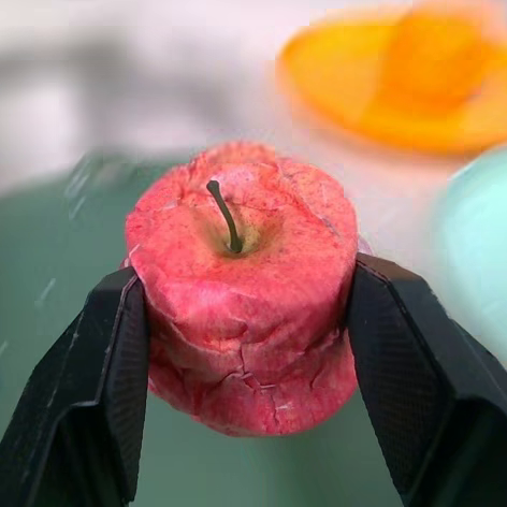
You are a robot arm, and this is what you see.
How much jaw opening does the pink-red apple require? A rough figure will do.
~41 millimetres.
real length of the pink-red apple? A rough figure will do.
~71 millimetres.
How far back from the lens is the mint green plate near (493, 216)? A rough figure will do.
~215 millimetres.
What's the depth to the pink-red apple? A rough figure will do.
~83 millimetres.
